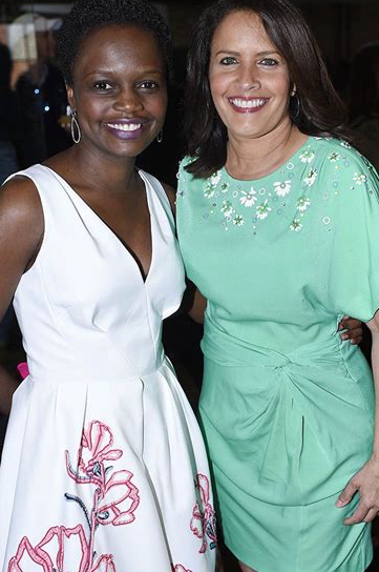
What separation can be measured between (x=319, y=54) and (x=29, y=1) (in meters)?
1.98

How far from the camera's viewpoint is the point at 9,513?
1.62 metres

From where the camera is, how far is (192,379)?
126 inches

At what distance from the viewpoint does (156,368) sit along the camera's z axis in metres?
1.70

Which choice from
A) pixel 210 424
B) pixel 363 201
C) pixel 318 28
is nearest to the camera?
pixel 363 201

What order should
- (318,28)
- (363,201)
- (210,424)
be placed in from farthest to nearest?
(318,28)
(210,424)
(363,201)

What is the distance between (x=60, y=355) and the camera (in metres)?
1.57

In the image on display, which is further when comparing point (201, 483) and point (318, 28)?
point (318, 28)

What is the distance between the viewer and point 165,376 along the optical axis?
1.71 meters

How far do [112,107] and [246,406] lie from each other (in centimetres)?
66

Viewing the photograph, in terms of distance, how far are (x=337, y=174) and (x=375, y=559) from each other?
65.3 inches

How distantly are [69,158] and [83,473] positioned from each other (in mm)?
634

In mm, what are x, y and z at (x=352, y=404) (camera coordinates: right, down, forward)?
(334, 243, 1679)

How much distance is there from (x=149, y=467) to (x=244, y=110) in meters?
0.74

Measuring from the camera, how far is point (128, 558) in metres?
1.58

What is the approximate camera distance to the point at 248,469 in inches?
68.4

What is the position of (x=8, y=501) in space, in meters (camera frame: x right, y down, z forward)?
(-0.36, 0.43, 1.61)

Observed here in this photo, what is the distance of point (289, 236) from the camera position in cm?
158

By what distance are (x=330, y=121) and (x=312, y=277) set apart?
329mm

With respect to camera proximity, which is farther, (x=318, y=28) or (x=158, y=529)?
(x=318, y=28)

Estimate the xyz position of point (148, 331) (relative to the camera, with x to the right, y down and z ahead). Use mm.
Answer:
(-83, 93, 1651)

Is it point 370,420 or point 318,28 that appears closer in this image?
point 370,420

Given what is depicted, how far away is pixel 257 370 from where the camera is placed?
1.66 meters
